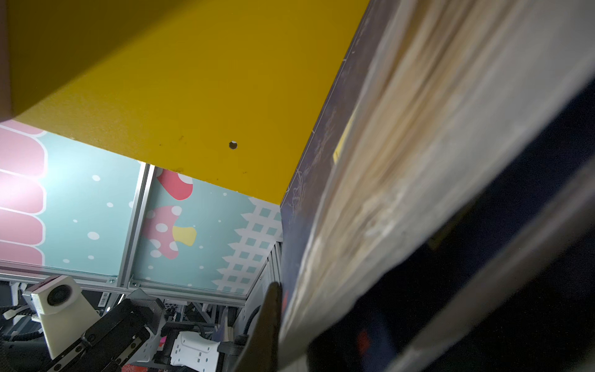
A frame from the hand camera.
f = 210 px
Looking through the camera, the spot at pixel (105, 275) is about 652 mm away.
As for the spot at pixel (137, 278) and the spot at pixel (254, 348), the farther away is the spot at pixel (137, 278).
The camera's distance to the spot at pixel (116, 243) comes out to 609 mm.
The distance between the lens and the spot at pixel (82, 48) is 117 mm.
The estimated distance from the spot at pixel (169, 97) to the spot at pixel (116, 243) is 683 mm.
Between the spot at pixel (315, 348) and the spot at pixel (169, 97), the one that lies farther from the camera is the spot at pixel (169, 97).
